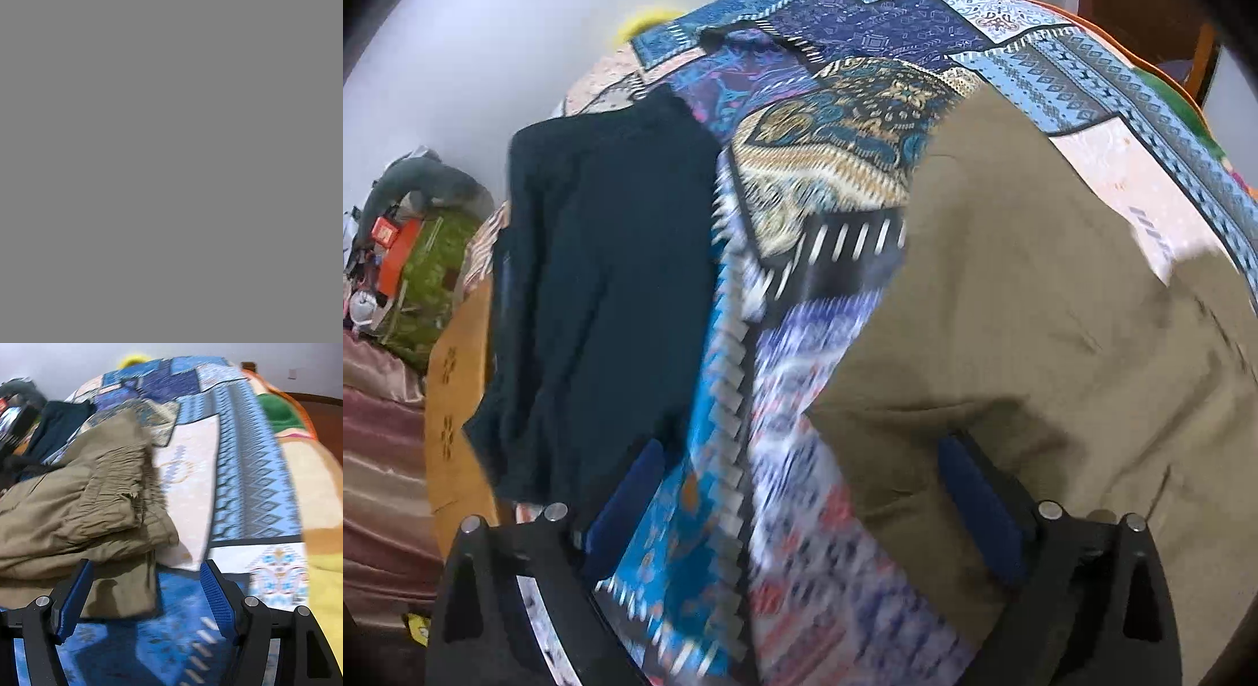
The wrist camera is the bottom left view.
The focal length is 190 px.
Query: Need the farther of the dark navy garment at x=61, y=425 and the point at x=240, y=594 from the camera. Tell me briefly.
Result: The dark navy garment at x=61, y=425 is more distant.
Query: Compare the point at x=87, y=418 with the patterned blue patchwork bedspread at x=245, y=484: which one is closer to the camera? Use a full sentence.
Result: The patterned blue patchwork bedspread at x=245, y=484 is nearer the lens.
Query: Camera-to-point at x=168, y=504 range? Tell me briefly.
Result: Depth: 22.7 centimetres.
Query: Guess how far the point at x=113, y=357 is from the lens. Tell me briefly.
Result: About 105.0 centimetres.
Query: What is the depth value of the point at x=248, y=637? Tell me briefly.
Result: I'd estimate 5.6 centimetres.
